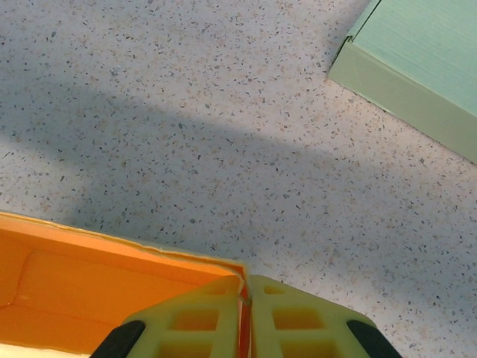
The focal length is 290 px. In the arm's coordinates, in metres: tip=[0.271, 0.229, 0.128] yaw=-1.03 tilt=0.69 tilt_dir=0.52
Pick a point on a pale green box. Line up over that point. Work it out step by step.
Pale green box: at (406, 57)
Where the gripper would land: (240, 269)
Error right in the image: about 0.114 m
Error up in the image: about 0.139 m
Image right, in the arm's axes = (cos(yaw), sin(yaw)) = (cos(-1.03), sin(-1.03)) = (0.515, -0.857)
Image up, in the arm's axes = (-sin(yaw), cos(yaw)) = (0.857, 0.515)
Move = error right * image right + error up * image up = 0.114 * (0.515, -0.857) + 0.139 * (0.857, 0.515) = (0.178, -0.026) m
Target = tip + move = (0.271, 0.229) + (0.178, -0.026) = (0.449, 0.203) m
Length of the move = sqrt(0.178^2 + (-0.026)^2) = 0.180 m
Lined up before the move (within 0.02 m)? 0.180 >= 0.02, so no
